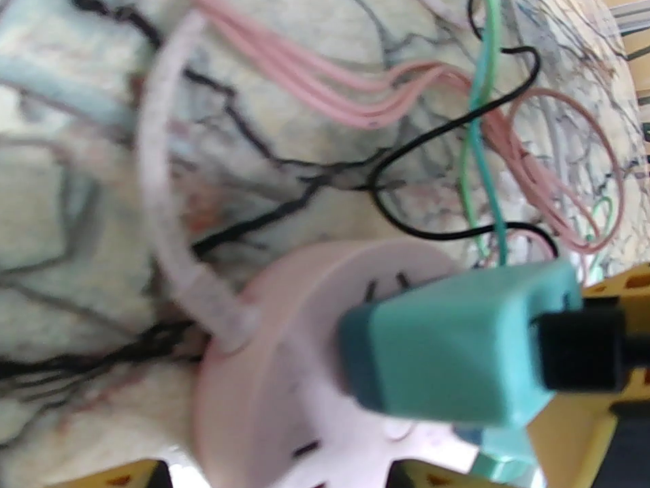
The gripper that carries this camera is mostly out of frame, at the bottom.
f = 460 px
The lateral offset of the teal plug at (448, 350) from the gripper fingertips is 3.5 centimetres to the right.
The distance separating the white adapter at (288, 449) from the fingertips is 1.0 centimetres.
